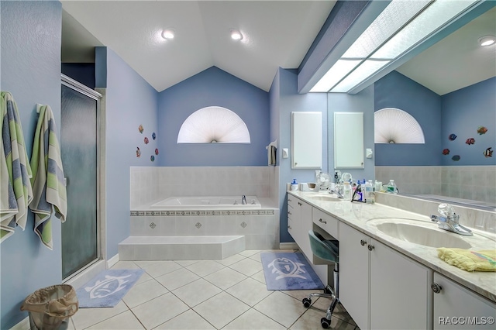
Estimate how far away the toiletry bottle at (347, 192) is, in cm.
224.0
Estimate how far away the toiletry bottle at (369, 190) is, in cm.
193.0
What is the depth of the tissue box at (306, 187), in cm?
291.2
